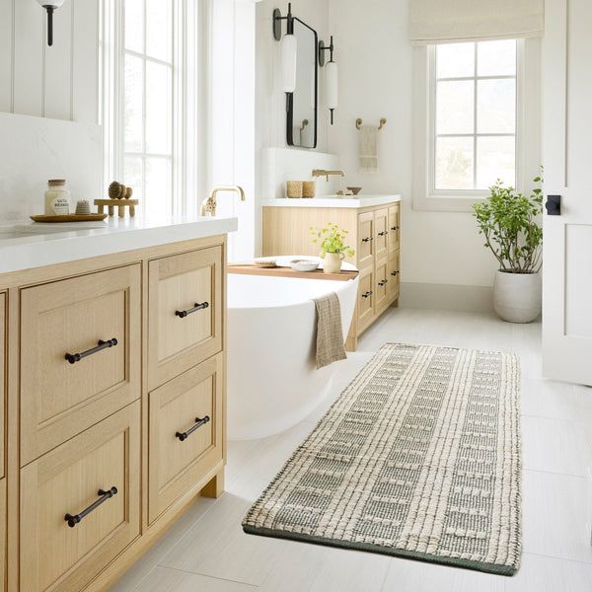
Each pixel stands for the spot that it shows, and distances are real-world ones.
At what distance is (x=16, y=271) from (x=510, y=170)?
4976 mm

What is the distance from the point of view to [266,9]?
14.3 feet

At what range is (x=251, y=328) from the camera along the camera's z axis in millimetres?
2668

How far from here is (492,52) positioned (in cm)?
557

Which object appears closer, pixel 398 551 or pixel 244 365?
pixel 398 551

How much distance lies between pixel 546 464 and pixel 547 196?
1.50 m

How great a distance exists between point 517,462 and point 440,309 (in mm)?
3293

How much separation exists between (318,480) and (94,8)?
185cm

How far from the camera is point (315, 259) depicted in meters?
4.18

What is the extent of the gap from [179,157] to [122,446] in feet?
7.88

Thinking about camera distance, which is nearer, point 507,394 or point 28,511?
point 28,511

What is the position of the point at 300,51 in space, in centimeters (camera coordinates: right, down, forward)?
(3, -174, 502)

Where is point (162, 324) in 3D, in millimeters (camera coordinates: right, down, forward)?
(-346, 73, 1821)

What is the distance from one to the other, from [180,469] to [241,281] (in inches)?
73.2

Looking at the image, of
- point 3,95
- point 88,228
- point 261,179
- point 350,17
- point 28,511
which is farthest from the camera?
point 350,17

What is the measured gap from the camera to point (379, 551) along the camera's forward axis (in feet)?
6.43

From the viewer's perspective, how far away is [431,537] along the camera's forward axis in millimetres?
2027

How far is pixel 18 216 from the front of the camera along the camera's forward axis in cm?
213

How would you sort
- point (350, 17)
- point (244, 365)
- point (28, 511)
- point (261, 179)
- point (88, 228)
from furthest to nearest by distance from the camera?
1. point (350, 17)
2. point (261, 179)
3. point (244, 365)
4. point (88, 228)
5. point (28, 511)

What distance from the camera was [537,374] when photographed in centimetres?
384

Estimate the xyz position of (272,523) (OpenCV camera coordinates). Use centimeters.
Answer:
(-7, 68, 211)

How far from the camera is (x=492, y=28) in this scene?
17.7 feet

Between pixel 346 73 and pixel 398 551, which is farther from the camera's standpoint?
pixel 346 73
